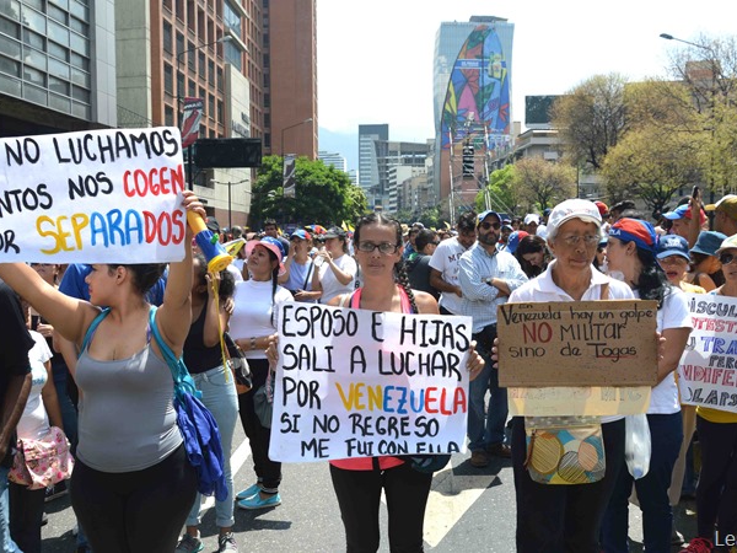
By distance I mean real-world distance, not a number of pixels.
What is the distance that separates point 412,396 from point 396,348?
0.24m

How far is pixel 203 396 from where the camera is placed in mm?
4972

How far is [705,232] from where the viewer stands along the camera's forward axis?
584 centimetres

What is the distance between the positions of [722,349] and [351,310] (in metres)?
2.53

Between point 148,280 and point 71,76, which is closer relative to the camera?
point 148,280

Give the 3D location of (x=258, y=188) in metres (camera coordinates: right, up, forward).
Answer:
(-10.80, 8.63, 73.15)

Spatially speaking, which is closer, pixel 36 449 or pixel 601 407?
pixel 601 407

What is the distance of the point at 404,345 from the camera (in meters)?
3.55

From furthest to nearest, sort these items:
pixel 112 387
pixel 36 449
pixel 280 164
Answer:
pixel 280 164 > pixel 36 449 > pixel 112 387

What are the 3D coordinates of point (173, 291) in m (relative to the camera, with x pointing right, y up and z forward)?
(-0.84, -0.07, 3.22)

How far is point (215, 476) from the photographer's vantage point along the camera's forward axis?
11.5 feet

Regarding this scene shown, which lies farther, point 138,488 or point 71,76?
point 71,76

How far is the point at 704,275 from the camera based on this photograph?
6.07 metres

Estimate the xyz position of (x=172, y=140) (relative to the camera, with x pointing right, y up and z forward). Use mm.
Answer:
(-841, 583, 3199)

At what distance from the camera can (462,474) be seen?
21.1ft

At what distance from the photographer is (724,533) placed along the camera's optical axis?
4.36 m

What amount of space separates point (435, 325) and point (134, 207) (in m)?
1.46

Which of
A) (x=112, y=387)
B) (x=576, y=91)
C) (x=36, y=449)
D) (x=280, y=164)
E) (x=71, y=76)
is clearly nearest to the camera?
(x=112, y=387)

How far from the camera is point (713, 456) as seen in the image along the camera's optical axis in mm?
4430

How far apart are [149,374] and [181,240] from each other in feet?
1.96

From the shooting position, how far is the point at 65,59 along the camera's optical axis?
102 ft

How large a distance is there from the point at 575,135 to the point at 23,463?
6153 cm

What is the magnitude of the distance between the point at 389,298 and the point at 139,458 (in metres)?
1.38
